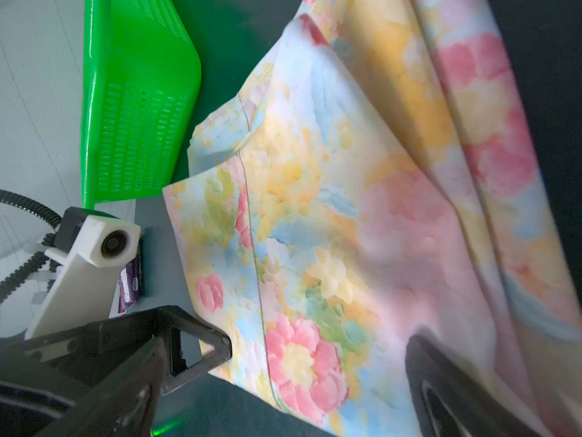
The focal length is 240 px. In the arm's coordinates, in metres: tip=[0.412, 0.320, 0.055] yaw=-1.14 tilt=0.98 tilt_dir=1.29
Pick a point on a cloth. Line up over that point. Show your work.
Cloth: at (359, 211)
Where the gripper would land: (332, 334)
Offset right in the picture ~ 0.020 m
Offset up in the picture ~ 0.053 m
Picture right, in the arm's axes = (cos(yaw), sin(yaw)) = (cos(-1.14), sin(-1.14)) = (0.418, -0.909)
Picture up, in the arm's axes = (-sin(yaw), cos(yaw)) = (0.909, 0.418)
Move = offset right * picture right + offset up * picture up = 0.020 * (0.418, -0.909) + 0.053 * (0.909, 0.418) = (0.057, 0.004) m
Goal = tip + move = (0.412, 0.320) + (0.057, 0.004) = (0.469, 0.324) m
Length of the move = sqrt(0.057**2 + 0.004**2) = 0.057 m
Lined up before moving (within 0.02 m)? 0.057 >= 0.02, so no
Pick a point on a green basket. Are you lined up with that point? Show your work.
Green basket: at (140, 56)
Where the gripper would land: (332, 334)
Offset right in the picture ~ -0.162 m
Offset up in the picture ~ 0.199 m
Picture right, in the arm's axes = (cos(yaw), sin(yaw)) = (cos(-1.14), sin(-1.14)) = (0.418, -0.909)
Picture up, in the arm's axes = (-sin(yaw), cos(yaw)) = (0.909, 0.418)
Move = offset right * picture right + offset up * picture up = -0.162 * (0.418, -0.909) + 0.199 * (0.909, 0.418) = (0.113, 0.230) m
Goal = tip + move = (0.412, 0.320) + (0.113, 0.230) = (0.525, 0.550) m
Length of the move = sqrt(0.113**2 + 0.230**2) = 0.256 m
Lined up (within 0.02 m)? 0.256 >= 0.02, so no
